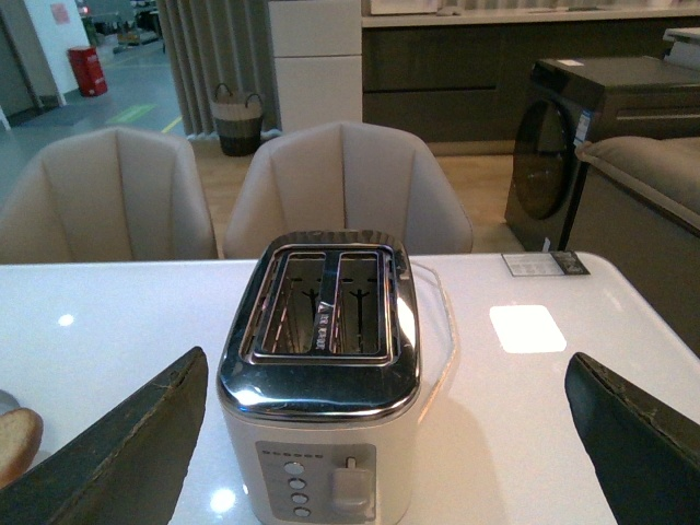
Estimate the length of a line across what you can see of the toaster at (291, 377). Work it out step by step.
Actual size: about 14.2 cm
Edge pixels: (218, 377), (419, 377)
Size in pixels = 419 - 218 = 201 px
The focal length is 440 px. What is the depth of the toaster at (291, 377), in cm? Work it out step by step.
Distance = focal length * actual size / size in pixels = 440 * 14.2 / 201 = 31.1 cm
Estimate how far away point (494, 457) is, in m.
0.455
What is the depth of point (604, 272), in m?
0.732
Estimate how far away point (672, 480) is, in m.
0.071
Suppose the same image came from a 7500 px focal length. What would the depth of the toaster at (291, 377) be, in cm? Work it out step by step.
Distance = focal length * actual size / size in pixels = 7500 * 14.2 / 201 = 529.9 cm
